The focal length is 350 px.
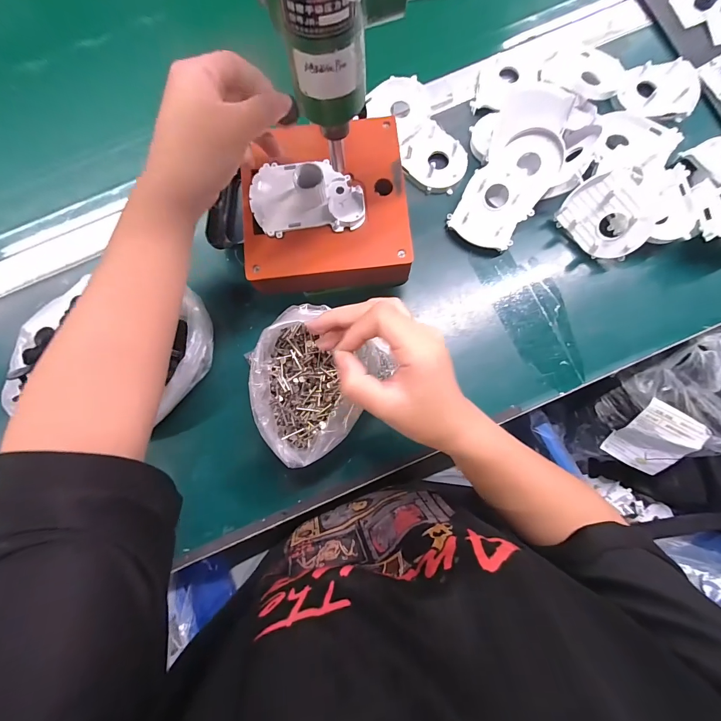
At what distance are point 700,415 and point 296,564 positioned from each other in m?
0.49

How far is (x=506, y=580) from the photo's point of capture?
0.21 meters

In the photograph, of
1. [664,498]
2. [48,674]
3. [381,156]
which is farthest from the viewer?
[664,498]

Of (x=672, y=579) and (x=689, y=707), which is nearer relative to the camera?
(x=689, y=707)

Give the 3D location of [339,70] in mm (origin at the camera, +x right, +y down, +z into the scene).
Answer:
(-11, -157, 190)

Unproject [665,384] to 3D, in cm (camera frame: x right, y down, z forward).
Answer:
(37.4, 3.0, 43.1)

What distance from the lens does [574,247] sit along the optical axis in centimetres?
38.5

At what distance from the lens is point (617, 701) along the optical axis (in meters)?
0.16

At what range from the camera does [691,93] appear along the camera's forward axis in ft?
1.24

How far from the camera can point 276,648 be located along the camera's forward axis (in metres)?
0.19

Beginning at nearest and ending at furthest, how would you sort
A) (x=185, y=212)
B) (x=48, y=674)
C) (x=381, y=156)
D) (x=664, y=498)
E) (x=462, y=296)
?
(x=48, y=674), (x=185, y=212), (x=381, y=156), (x=462, y=296), (x=664, y=498)

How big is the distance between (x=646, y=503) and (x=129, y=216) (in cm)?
76.7

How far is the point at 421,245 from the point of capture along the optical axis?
15.45 inches

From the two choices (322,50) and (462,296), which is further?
(462,296)

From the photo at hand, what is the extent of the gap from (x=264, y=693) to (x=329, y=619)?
0.05m

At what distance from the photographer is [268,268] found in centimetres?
32.0

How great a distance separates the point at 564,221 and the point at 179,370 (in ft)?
1.39

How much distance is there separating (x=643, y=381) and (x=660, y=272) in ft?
0.46

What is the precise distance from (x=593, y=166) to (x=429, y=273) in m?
0.19

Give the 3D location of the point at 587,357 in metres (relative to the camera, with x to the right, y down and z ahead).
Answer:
(0.233, -0.003, 0.361)

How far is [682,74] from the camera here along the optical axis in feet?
1.24

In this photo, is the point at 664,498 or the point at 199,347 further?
the point at 664,498

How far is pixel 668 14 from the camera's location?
408 millimetres
